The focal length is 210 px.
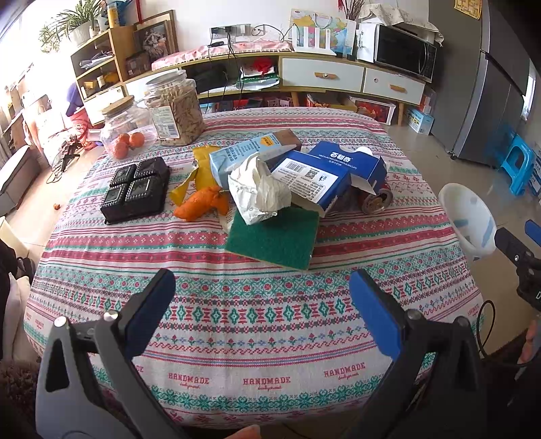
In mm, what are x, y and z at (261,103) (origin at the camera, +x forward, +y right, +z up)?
(1029, -2, 594)

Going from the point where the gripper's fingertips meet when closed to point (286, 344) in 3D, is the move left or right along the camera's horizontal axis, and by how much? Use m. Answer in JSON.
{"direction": "right", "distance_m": 0.023}

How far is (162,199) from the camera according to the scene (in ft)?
0.953

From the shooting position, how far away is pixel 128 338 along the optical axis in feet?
0.188

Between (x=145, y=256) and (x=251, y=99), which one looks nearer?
(x=145, y=256)

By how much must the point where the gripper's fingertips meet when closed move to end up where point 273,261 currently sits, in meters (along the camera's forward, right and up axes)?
(0.062, 0.012, -0.012)

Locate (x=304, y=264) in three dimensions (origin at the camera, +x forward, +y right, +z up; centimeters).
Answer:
(18.5, 4.0, -4.8)

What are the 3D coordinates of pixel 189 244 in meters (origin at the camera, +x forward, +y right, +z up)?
(0.238, -0.086, -0.039)

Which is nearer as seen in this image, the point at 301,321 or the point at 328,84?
the point at 301,321

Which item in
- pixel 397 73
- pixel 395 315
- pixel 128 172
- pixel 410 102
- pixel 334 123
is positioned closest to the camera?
pixel 395 315

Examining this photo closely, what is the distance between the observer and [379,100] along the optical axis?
104.0 cm

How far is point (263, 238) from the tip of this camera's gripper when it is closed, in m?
0.073

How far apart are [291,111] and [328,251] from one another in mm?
391

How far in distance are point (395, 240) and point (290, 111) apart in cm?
39.4

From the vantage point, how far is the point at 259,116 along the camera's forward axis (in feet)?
1.515

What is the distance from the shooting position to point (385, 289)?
18.9cm

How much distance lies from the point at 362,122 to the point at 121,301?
598mm

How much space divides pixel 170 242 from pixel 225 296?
9.9cm

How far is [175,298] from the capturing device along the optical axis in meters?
0.190

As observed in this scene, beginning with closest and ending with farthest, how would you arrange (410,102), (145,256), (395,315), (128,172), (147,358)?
(395,315)
(147,358)
(145,256)
(128,172)
(410,102)

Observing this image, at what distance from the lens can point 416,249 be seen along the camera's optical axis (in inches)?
8.54

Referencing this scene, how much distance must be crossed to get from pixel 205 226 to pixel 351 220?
18.9cm

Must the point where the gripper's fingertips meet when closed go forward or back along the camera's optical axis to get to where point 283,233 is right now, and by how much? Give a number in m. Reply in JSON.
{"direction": "forward", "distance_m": 0.069}

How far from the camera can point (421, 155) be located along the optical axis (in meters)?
0.913

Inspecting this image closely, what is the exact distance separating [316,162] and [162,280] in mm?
200

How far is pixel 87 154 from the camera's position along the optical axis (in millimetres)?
1132

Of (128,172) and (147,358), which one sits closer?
(147,358)
